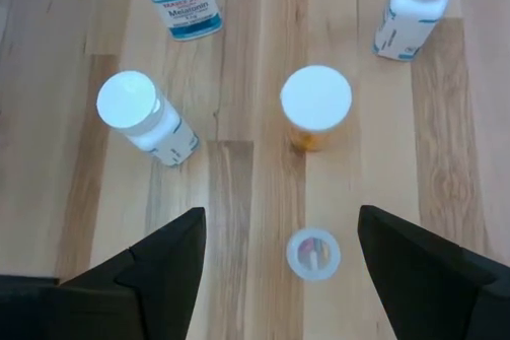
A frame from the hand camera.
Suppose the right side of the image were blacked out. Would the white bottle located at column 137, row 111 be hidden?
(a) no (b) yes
a
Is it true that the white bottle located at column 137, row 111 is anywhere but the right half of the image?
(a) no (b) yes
b
